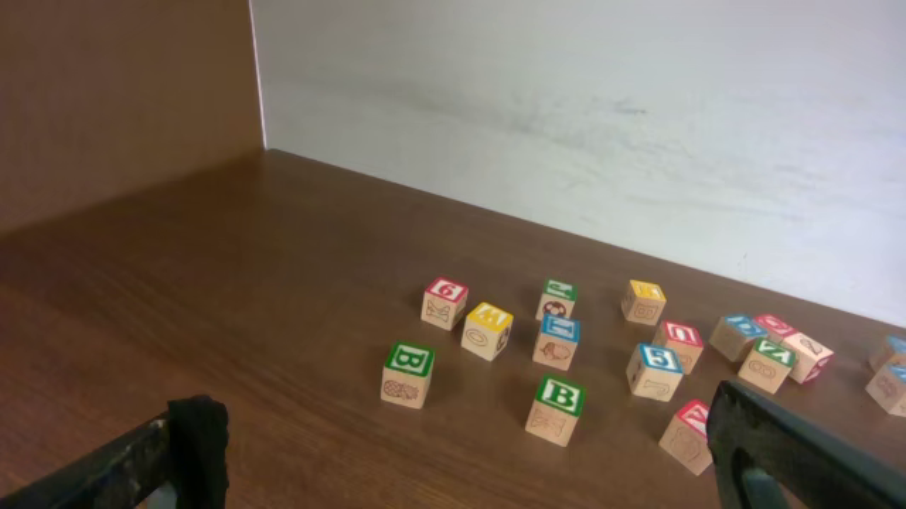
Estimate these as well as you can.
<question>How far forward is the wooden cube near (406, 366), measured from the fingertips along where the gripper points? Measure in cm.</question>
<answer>17.4</answer>
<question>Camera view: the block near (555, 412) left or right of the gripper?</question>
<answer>right</answer>
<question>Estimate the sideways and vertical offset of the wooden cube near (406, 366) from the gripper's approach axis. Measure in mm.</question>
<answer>left 32, down 131</answer>
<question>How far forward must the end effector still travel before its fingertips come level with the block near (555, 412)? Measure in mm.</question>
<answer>153</answer>
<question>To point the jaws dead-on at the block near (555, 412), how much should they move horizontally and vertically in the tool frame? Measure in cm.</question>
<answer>right 6.6, down 15.1</answer>
